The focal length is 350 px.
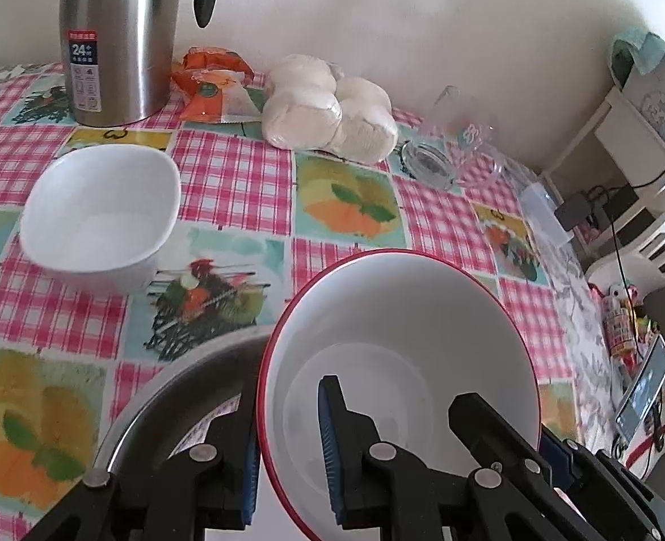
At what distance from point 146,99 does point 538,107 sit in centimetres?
66.3

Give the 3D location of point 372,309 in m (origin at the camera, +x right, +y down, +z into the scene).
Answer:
(0.017, 0.017, 0.148)

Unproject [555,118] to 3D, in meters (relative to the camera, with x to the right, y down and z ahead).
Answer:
(0.469, -0.316, 0.562)

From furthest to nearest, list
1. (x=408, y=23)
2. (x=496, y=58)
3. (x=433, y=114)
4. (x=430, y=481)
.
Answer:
(x=496, y=58), (x=408, y=23), (x=433, y=114), (x=430, y=481)

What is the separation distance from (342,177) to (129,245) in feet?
0.737

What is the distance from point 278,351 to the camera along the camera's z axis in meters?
0.102

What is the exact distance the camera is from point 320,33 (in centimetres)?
43.3

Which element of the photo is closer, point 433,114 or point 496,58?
point 433,114

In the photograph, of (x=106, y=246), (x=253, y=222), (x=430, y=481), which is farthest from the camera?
(x=253, y=222)

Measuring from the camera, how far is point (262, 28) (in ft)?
1.352

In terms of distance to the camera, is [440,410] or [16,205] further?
[16,205]

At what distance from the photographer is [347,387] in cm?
15.3

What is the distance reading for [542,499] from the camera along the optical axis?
0.067 metres

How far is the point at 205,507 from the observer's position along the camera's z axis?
0.059m

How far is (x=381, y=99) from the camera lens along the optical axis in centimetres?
36.4

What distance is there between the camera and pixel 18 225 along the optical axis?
0.207 metres

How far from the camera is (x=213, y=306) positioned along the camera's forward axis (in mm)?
243

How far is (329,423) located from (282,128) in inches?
12.12

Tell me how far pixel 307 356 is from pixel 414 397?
59mm

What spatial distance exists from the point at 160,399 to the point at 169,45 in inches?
13.95

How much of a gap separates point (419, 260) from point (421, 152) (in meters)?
0.318

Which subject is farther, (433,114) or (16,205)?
(433,114)

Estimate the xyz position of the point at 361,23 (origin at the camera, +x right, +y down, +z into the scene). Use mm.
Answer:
(56, -368, 424)
